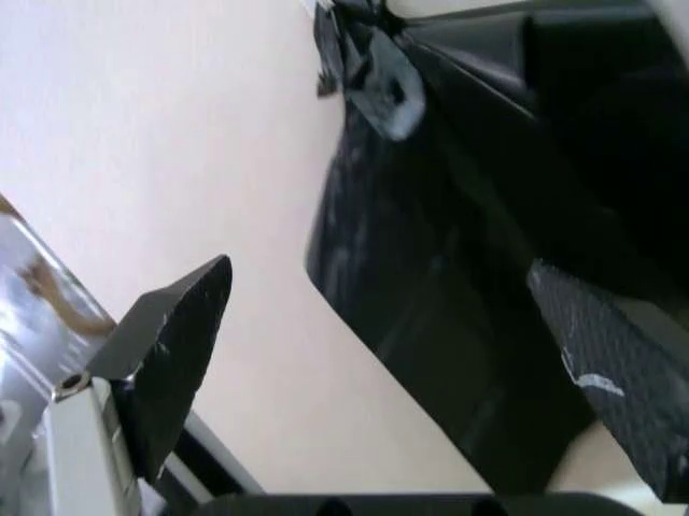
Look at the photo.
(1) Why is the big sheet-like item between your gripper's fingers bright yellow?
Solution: It's not yellow; it's black.
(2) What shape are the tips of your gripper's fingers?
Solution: Roughly triangular wedges.
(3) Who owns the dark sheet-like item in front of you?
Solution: I can't tell from the photo who owns it.
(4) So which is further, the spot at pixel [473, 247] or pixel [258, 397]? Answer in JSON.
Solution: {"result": "pixel [258, 397]"}
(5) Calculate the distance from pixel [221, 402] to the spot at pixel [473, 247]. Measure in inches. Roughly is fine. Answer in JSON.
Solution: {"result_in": 20}
